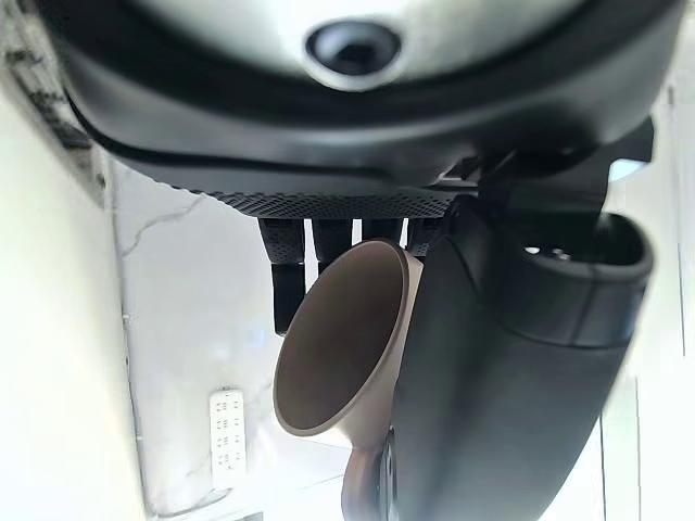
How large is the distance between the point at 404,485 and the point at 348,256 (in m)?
0.08

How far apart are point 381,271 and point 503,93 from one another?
0.09 meters

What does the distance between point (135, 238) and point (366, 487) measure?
747 millimetres

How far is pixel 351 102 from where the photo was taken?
0.163 feet

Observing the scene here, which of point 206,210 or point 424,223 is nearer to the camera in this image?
point 424,223

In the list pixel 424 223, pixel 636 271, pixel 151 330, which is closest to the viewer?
pixel 636 271

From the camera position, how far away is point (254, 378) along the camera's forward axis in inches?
30.70

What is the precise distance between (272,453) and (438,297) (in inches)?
34.98

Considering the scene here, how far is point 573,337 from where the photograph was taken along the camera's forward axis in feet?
0.17

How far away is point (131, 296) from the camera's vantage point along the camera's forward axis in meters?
0.62

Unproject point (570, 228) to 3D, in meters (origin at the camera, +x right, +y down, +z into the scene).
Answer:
(0.034, -0.008, 0.054)

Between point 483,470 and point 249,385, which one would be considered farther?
point 249,385

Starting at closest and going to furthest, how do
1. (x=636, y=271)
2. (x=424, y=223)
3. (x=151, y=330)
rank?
(x=636, y=271)
(x=424, y=223)
(x=151, y=330)

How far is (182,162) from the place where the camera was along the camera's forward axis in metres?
0.06

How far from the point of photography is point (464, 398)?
0.202ft

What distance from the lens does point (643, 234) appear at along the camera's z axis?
0.06m

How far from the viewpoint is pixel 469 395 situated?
60 mm

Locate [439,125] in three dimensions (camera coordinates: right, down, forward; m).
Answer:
(0.012, -0.024, 0.052)

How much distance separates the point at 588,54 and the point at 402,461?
0.09 metres

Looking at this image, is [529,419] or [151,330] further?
[151,330]

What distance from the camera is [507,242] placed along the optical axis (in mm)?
52

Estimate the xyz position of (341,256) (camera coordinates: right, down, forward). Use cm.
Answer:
(-0.9, -0.7, 14.1)

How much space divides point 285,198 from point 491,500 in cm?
8.5
